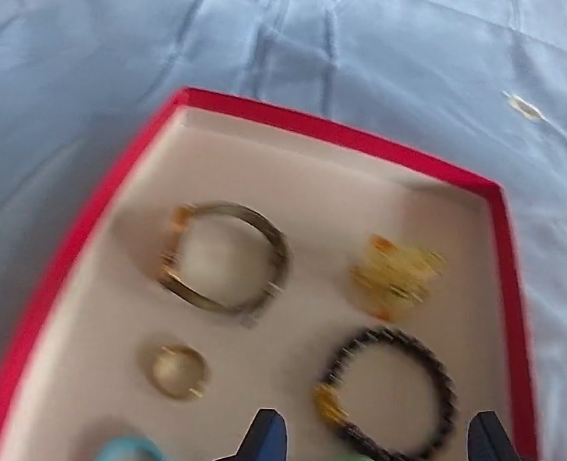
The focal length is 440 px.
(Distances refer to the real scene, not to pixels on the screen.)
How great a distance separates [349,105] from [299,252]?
5.95 inches

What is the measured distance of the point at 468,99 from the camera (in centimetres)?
35.7

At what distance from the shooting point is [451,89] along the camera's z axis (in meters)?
0.361

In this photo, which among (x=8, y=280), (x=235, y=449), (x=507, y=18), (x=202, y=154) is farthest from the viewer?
(x=507, y=18)

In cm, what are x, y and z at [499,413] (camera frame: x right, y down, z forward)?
(9.8, 8.3, 17.1)

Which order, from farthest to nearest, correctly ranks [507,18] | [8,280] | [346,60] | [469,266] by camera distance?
[507,18] > [346,60] > [469,266] > [8,280]

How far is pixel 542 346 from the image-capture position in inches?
8.15

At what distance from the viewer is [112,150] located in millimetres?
245

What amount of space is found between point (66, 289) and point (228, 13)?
314mm

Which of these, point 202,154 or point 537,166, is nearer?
point 202,154

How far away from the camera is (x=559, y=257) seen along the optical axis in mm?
256

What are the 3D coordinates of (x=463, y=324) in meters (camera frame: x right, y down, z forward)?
(0.092, 0.048, 0.209)

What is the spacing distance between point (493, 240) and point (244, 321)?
0.506ft

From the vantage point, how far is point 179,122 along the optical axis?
0.874ft

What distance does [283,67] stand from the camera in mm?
354

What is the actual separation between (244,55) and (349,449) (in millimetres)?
331

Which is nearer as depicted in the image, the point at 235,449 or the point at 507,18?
the point at 235,449

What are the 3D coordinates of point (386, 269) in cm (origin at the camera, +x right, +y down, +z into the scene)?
(4.8, 1.8, 20.1)

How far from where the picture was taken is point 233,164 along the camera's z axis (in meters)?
0.257

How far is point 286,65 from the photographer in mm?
355

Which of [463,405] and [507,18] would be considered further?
[507,18]

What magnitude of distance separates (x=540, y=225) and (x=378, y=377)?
180 millimetres

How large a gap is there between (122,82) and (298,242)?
0.215 metres
